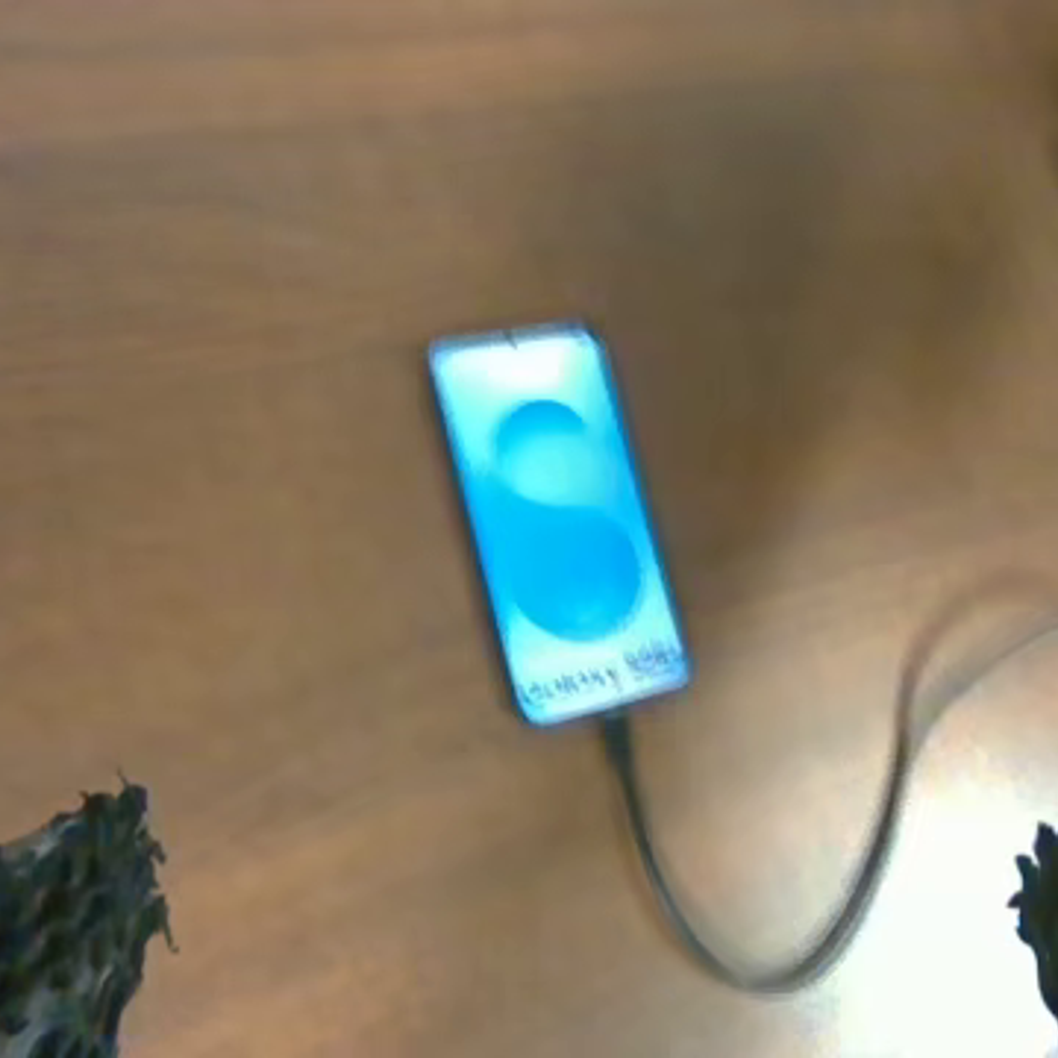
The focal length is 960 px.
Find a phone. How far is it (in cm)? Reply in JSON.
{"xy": [583, 606], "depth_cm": 38.8}
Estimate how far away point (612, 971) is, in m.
0.367
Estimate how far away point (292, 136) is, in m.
0.400
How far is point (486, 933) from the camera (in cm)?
35.6
